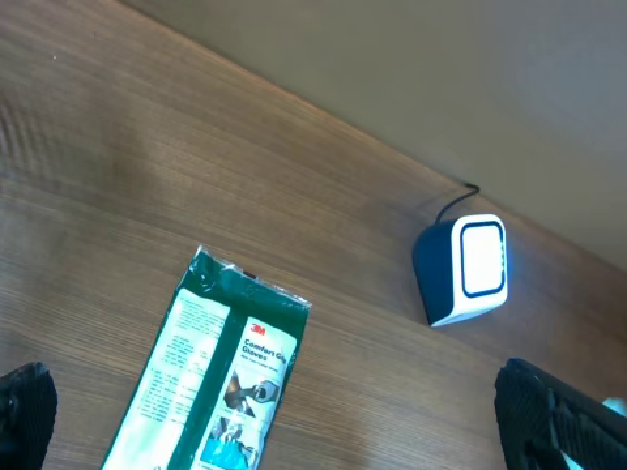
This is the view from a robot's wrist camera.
From where the camera stands, is the spot at pixel (567, 141) or the spot at pixel (426, 34) closer?
spot at pixel (426, 34)

Along the viewing direction, how far away is the spot at pixel (299, 213), in cm? A rough figure will do. Leave out the unit.
50

How far does the spot at pixel (533, 85) lie from the point of view of this shot, in cm? A rough figure will do. Leave out the unit.
48

